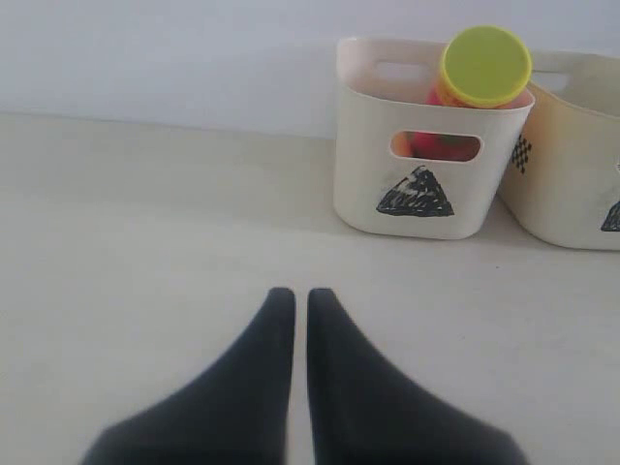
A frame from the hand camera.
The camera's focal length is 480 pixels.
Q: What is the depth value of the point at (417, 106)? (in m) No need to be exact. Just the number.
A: 0.38
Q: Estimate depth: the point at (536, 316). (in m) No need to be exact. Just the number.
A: 0.39
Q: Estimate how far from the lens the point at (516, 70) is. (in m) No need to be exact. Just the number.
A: 0.38
